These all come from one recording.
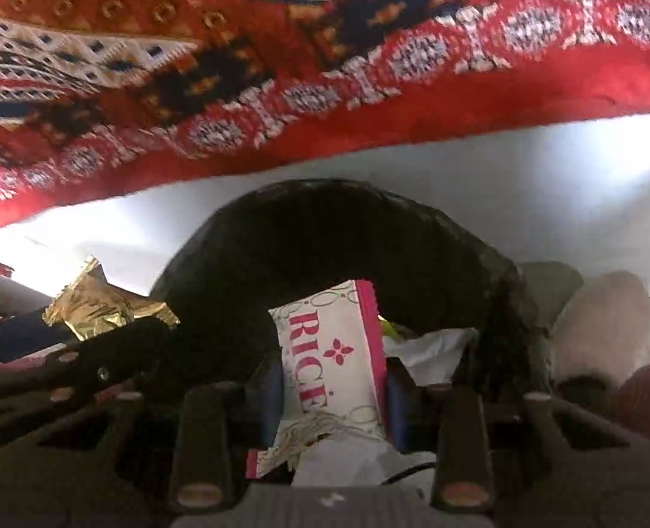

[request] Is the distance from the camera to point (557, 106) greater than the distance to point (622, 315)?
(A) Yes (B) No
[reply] (B) No
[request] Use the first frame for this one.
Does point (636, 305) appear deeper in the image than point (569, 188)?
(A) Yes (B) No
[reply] (A) Yes
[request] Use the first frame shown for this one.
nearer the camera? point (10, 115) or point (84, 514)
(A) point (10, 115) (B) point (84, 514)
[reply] (B) point (84, 514)
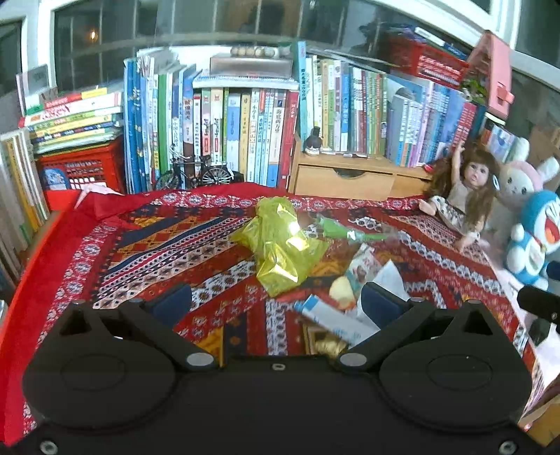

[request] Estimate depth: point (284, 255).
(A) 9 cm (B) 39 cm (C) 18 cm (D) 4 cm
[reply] (B) 39 cm
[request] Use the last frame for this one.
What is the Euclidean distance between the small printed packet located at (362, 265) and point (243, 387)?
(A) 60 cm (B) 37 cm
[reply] (B) 37 cm
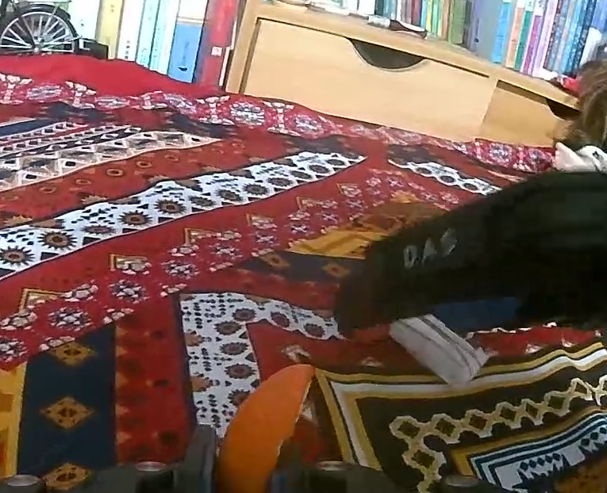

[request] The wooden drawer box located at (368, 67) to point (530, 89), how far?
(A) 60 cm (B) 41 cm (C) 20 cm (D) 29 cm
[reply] (C) 20 cm
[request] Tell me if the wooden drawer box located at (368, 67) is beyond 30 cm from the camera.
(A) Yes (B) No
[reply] (A) Yes
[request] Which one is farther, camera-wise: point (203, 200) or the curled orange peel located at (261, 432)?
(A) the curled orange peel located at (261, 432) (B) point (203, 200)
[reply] (B) point (203, 200)
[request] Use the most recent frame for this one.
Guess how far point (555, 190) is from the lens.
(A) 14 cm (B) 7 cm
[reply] (A) 14 cm
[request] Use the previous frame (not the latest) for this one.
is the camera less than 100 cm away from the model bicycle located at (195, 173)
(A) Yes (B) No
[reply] (A) Yes
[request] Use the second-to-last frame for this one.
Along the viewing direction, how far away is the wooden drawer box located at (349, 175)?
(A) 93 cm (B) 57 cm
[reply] (B) 57 cm
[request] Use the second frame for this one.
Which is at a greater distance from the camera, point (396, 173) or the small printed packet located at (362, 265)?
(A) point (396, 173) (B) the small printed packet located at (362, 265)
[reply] (A) point (396, 173)
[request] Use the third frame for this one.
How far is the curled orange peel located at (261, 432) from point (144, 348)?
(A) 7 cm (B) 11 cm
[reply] (B) 11 cm
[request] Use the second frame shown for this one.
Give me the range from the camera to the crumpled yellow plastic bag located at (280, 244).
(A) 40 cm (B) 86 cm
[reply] (A) 40 cm
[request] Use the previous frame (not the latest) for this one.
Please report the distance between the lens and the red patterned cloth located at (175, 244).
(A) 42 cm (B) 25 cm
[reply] (A) 42 cm
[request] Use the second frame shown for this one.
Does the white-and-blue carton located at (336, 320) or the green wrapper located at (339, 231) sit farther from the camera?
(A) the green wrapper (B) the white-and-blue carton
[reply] (A) the green wrapper
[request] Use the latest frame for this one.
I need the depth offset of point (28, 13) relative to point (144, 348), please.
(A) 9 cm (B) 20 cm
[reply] (B) 20 cm
